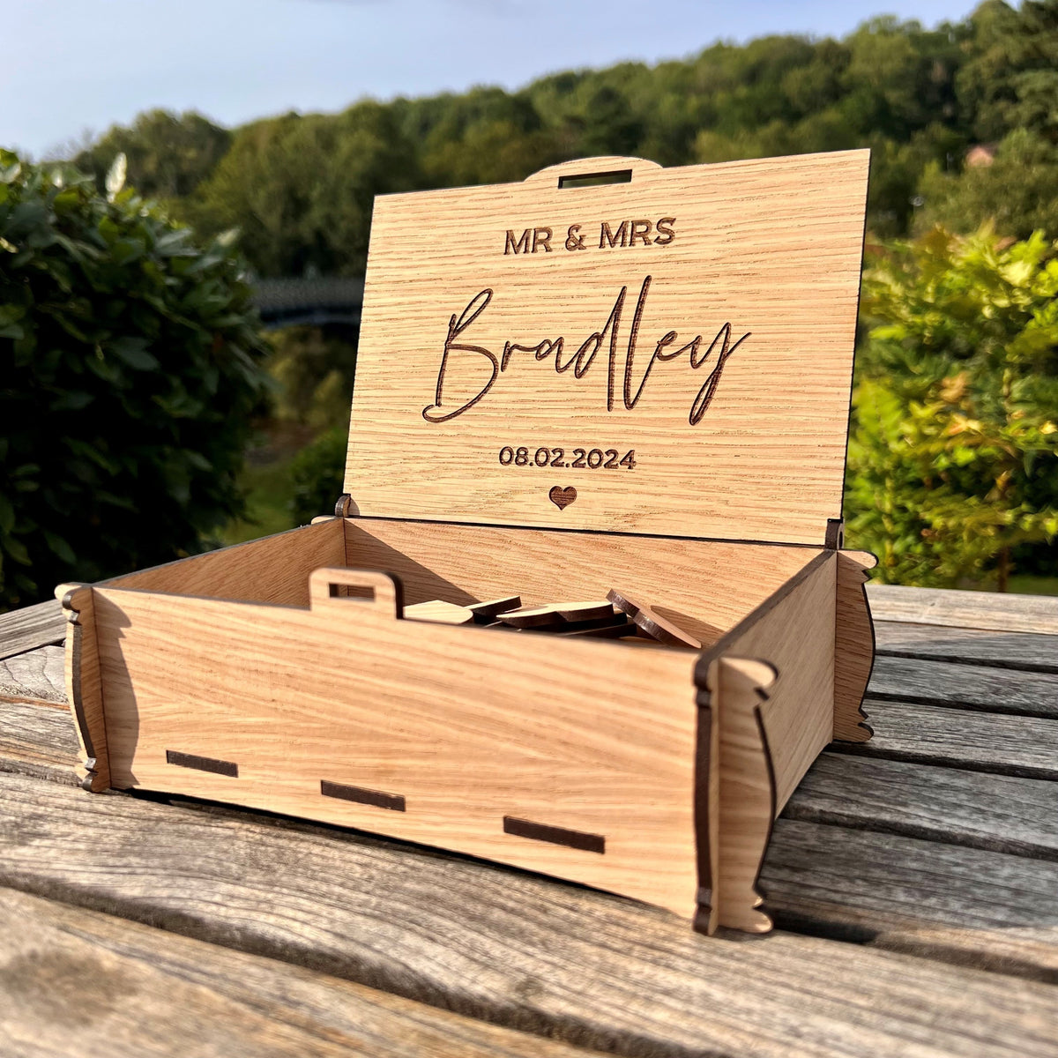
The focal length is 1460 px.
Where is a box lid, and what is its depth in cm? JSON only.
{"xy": [615, 349], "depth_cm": 61.5}
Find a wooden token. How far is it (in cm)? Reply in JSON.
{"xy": [652, 621], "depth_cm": 55.7}
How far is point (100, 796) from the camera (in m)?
0.519
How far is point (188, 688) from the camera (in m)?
0.505
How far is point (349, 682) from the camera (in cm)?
47.7
